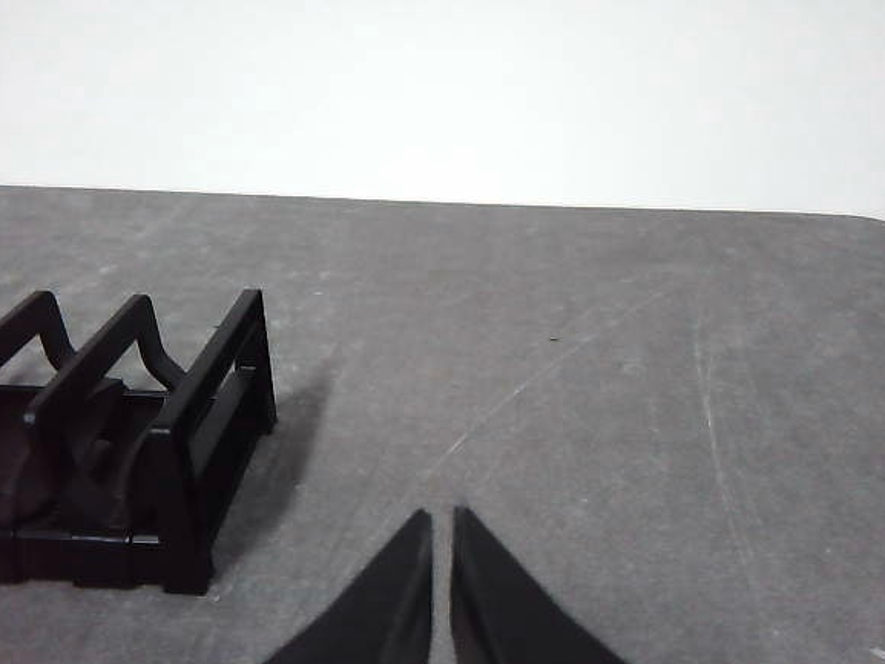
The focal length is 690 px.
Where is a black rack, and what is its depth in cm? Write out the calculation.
Location: (85, 479)
Edges: (106, 324), (106, 586)
Size in pixels = 586 - 324 = 262 px
True size ~ 10.8 cm
Depth = focal length * true size / size in pixels = 690 * 10.8 / 262 = 28.4 cm
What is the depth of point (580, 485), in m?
0.337
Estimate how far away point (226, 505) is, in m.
0.310
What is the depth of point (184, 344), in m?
0.448
